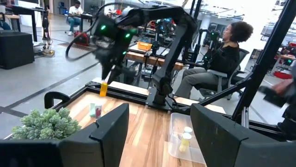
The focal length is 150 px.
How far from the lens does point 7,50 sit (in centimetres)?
245.2

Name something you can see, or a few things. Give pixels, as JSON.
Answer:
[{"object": "seated person", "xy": [226, 55]}]

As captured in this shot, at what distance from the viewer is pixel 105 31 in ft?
1.504

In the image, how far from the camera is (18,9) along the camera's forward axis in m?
3.099

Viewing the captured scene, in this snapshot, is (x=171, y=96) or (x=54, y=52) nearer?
(x=171, y=96)

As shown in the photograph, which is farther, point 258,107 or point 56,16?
point 56,16

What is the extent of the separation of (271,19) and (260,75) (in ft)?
15.549

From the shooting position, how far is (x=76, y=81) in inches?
103.68

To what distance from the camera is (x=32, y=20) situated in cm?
342.8

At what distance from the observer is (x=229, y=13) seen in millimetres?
4080

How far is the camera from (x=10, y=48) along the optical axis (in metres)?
2.494

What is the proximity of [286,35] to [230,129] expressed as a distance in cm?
65.6

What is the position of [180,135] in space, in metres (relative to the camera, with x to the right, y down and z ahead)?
(0.115, 0.186, 0.554)

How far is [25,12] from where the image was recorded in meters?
3.237

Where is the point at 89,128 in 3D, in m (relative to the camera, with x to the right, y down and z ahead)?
(-0.026, 0.019, 0.067)

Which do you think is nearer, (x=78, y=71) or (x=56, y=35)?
(x=78, y=71)

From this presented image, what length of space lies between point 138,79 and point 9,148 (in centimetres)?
264.3

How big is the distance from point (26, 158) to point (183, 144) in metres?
0.477
